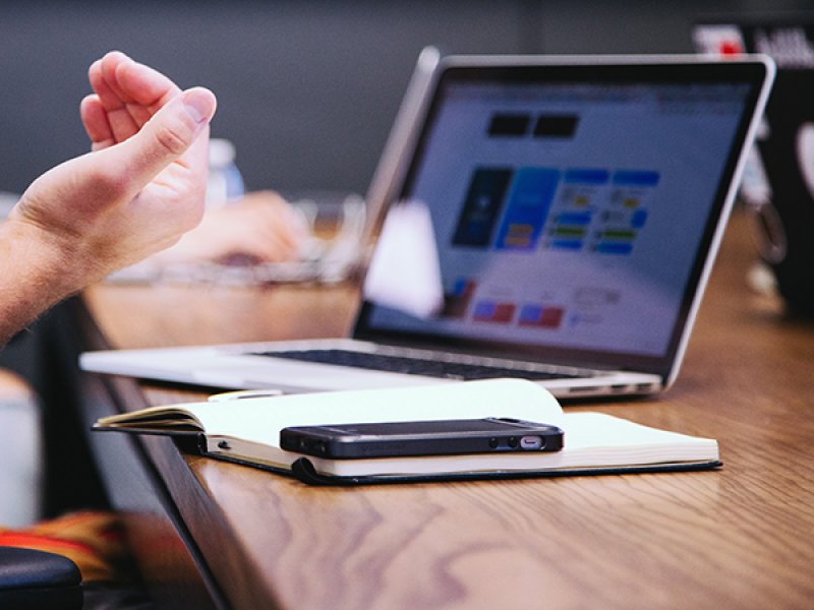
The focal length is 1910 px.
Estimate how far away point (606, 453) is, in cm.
78.5
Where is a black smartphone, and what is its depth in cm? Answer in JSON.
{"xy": [422, 437], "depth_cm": 76.7}
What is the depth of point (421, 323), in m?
1.130
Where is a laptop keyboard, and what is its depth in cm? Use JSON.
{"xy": [415, 366], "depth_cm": 102.5}
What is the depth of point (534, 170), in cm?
109.6
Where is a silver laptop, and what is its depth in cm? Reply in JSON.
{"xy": [525, 232], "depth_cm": 108.8}
